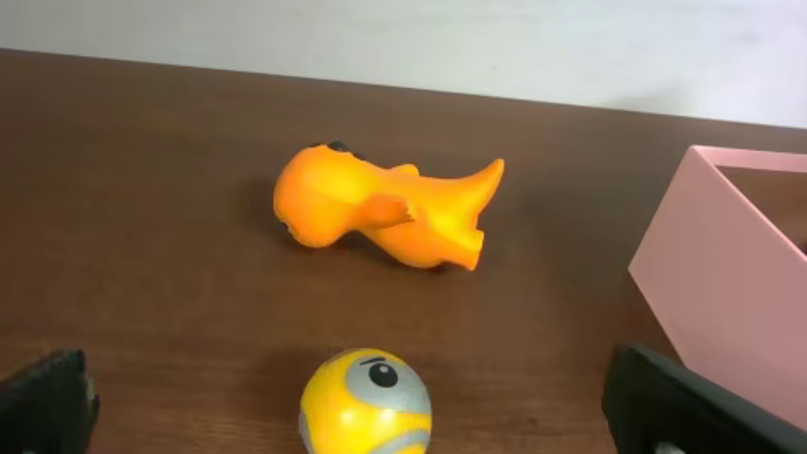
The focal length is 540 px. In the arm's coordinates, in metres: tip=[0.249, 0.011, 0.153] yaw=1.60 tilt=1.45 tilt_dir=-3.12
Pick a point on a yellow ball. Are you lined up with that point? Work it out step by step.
Yellow ball: pixel (365, 398)
Going straight down, the gripper lands: below the picture
Offset right in the picture ≈ 0.015 m
Offset up in the picture ≈ 0.075 m
Picture right, in the arm's axes = (cos(yaw), sin(yaw)) = (cos(1.60), sin(1.60)) = (-0.029, 1.000)
Picture up, in the arm's axes = (-sin(yaw), cos(yaw)) = (-1.000, -0.029)
Move = offset right * picture right + offset up * picture up = 0.015 * (-0.029, 1.000) + 0.075 * (-1.000, -0.029) = (-0.075, 0.013) m
Goal = tip + move = (0.249, 0.011) + (-0.075, 0.013) = (0.174, 0.024) m
Length of the move = sqrt((-0.075)^2 + 0.013^2) = 0.076 m
Lined up (within 0.02 m)? 0.076 >= 0.02, so no
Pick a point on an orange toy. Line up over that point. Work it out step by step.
Orange toy: pixel (413, 212)
Going straight down, the gripper lands: below the picture
Offset right in the picture ≈ 0.044 m
Offset up in the picture ≈ 0.199 m
Picture right, in the arm's axes = (cos(yaw), sin(yaw)) = (cos(1.60), sin(1.60)) = (-0.029, 1.000)
Picture up, in the arm's axes = (-sin(yaw), cos(yaw)) = (-1.000, -0.029)
Move = offset right * picture right + offset up * picture up = 0.044 * (-0.029, 1.000) + 0.199 * (-1.000, -0.029) = (-0.200, 0.038) m
Goal = tip + move = (0.249, 0.011) + (-0.200, 0.038) = (0.049, 0.049) m
Length of the move = sqrt((-0.200)^2 + 0.038^2) = 0.204 m
Already lined up (within 0.02 m)? 0.204 >= 0.02, so no
